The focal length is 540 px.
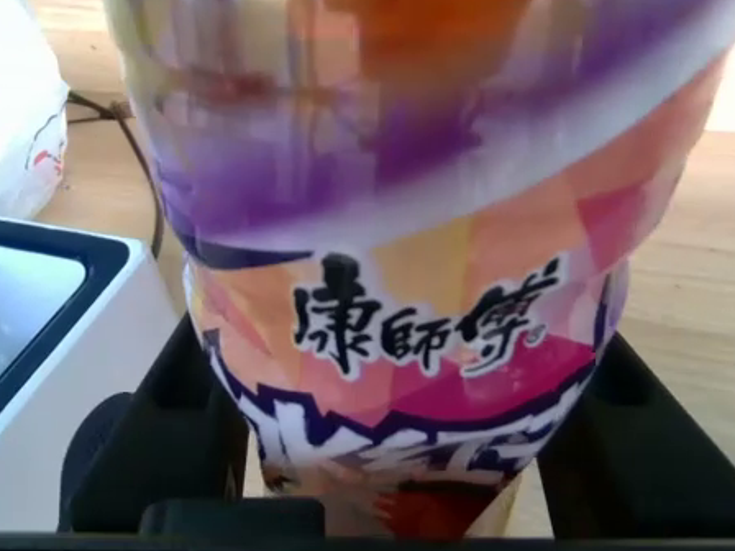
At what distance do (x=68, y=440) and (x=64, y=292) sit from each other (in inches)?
1.87

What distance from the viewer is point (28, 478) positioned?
0.149m

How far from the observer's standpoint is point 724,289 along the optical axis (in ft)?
0.847

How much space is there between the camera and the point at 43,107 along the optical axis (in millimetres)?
294

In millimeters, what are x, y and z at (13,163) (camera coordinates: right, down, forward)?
(-197, -63, 290)

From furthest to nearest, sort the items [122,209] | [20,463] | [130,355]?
[122,209], [130,355], [20,463]

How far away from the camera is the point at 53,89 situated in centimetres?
29.5

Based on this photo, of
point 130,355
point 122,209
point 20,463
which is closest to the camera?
point 20,463

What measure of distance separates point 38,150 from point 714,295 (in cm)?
36.3

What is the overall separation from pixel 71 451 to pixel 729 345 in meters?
0.254

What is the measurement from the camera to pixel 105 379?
0.174 m

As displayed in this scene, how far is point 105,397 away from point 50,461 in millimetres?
25

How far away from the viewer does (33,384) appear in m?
0.149

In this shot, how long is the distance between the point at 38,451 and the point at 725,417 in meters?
0.235

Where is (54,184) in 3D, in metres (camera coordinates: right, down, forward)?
(-0.205, -0.060, 0.343)

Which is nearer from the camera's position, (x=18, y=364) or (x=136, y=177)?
(x=18, y=364)

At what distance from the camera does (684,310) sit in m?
0.249

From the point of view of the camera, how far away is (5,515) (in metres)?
0.144

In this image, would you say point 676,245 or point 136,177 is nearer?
point 676,245

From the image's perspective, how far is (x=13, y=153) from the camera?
0.288m

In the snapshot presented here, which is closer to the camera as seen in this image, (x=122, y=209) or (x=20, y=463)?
(x=20, y=463)

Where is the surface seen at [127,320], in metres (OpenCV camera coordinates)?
(-0.082, 0.015, 0.180)

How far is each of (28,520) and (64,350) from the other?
4.9 cm
